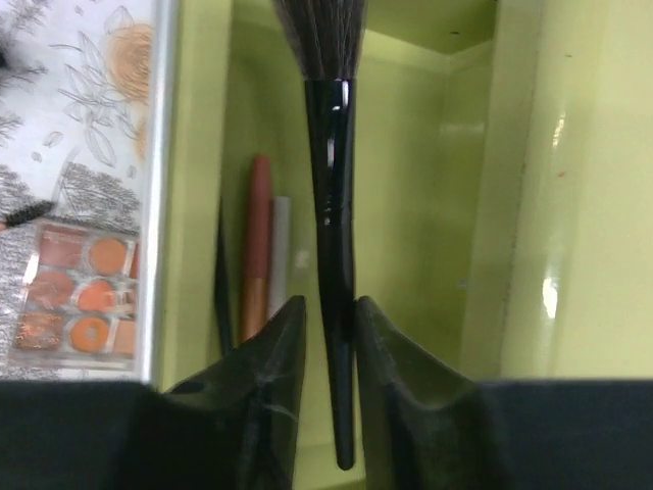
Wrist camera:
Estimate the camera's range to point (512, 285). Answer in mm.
The camera sees point (512, 285) at a depth of 139 mm.
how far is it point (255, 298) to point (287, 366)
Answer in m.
As the crow flies, point (255, 298) to point (287, 366) is 0.081 m.
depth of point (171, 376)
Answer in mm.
The camera sees point (171, 376) at a depth of 124 mm.
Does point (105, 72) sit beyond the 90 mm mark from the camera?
Yes
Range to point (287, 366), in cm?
From the viewpoint of this photo, point (287, 366) is 10.4 cm away.
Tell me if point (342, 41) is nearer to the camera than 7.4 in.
Yes
